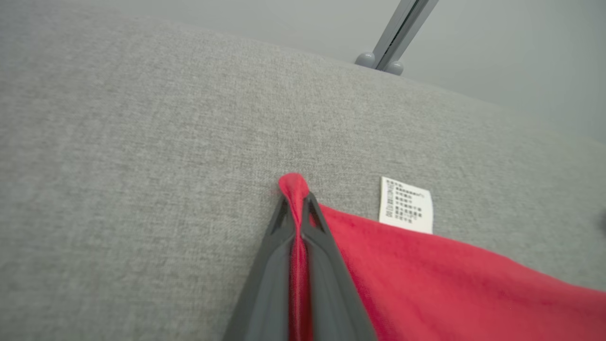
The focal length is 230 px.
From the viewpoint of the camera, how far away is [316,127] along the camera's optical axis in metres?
0.13

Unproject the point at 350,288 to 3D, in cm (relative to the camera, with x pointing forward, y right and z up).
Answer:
(6.1, 1.2, -2.9)

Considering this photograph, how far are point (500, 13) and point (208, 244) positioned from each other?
64.9 cm

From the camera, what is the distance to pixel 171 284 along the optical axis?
0.236 feet

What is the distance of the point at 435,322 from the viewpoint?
86 mm

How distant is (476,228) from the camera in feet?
0.41

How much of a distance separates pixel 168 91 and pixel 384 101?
14.4 centimetres

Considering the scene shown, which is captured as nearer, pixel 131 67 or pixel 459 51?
pixel 131 67

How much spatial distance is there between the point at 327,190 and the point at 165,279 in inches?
2.82

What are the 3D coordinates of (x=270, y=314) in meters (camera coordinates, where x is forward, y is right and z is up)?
(0.057, -0.008, -0.033)

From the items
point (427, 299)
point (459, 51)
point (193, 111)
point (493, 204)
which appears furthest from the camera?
point (459, 51)

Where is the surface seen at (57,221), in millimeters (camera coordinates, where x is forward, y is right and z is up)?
(71, -80, -13)

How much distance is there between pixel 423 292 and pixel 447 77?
24.69 inches

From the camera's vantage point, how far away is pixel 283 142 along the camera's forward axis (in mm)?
119

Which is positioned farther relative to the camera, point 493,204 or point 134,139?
point 493,204

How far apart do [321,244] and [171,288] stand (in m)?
0.05

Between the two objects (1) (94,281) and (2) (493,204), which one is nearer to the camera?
(1) (94,281)

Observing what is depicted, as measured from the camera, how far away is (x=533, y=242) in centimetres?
13.4

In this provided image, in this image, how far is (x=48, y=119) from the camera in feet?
0.29

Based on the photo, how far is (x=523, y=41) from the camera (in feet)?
1.56

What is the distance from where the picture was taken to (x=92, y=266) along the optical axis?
68mm

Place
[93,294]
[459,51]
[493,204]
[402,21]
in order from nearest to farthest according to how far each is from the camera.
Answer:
[93,294], [493,204], [402,21], [459,51]

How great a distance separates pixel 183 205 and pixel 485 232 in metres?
0.15
